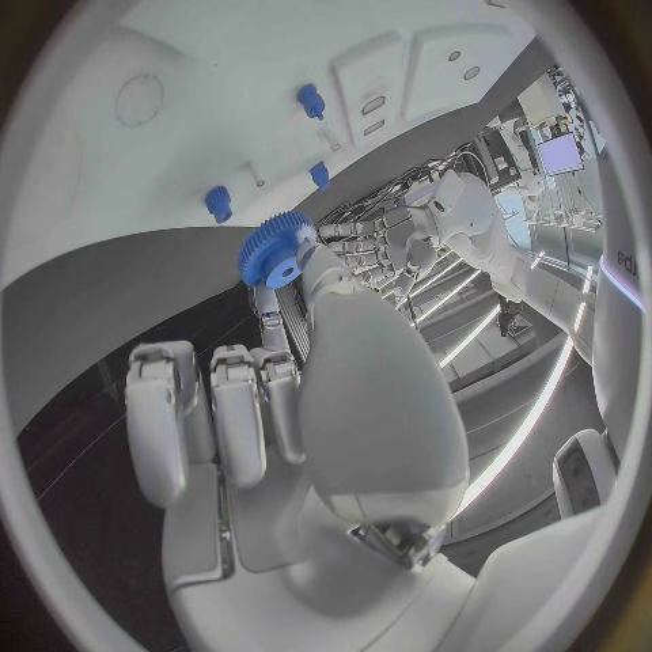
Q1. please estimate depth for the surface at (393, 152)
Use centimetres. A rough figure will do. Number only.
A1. 26

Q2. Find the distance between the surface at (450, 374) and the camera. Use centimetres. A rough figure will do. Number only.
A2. 304

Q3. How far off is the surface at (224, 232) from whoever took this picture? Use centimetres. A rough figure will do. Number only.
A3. 22

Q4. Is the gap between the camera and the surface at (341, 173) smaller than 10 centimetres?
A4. no

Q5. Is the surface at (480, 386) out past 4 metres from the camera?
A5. no

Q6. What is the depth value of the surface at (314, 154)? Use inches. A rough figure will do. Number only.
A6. 6

